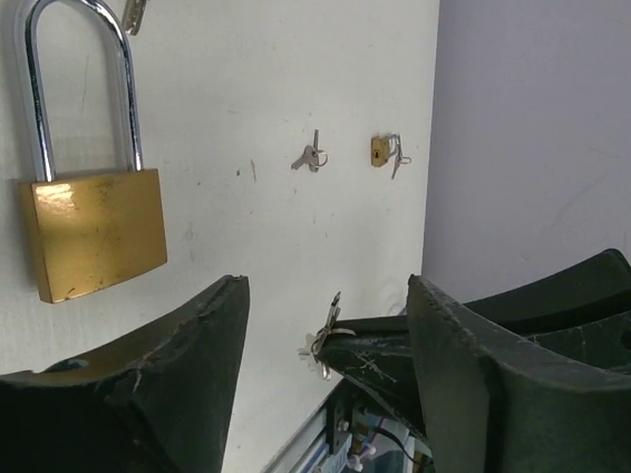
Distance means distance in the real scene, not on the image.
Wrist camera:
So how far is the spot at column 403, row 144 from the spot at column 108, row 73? 43.7 centimetres
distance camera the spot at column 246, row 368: 30.6 centimetres
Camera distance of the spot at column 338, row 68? 37.5 centimetres
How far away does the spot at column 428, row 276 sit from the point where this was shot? 79.0 centimetres
